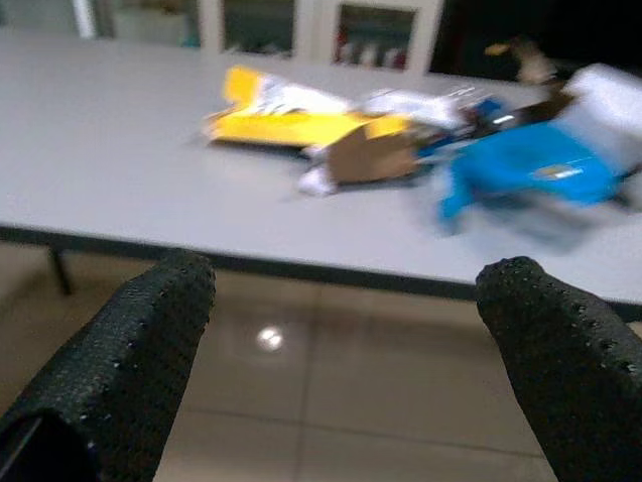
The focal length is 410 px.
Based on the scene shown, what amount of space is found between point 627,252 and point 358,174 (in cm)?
20.2

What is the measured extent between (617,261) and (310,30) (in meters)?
1.231

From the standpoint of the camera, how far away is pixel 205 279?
95mm

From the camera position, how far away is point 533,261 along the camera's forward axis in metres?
0.092

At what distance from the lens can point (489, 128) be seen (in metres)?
0.406

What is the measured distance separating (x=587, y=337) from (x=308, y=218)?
0.227 m

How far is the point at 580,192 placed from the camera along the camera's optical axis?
0.882ft

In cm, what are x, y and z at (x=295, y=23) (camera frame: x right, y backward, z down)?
(-8.1, -126.9, -69.0)

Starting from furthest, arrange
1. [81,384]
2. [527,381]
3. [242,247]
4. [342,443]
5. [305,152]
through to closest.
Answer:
[342,443] > [305,152] > [242,247] > [527,381] > [81,384]

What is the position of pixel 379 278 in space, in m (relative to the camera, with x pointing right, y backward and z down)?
(0.035, -0.242, 0.022)

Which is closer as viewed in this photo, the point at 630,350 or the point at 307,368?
the point at 630,350

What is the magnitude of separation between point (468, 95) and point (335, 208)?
0.770ft

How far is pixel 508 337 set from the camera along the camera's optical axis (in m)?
0.090

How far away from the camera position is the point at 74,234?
0.246m

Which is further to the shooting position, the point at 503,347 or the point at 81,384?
the point at 503,347

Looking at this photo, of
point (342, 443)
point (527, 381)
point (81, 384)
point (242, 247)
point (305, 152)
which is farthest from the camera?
point (342, 443)

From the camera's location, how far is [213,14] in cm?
126.2

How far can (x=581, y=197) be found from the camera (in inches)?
10.52

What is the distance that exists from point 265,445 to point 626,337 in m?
0.914

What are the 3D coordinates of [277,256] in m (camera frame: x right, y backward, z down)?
(-0.026, -0.244, 0.009)

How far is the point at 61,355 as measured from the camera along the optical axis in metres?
0.061

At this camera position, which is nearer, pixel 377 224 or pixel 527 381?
pixel 527 381

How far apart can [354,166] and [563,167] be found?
150mm
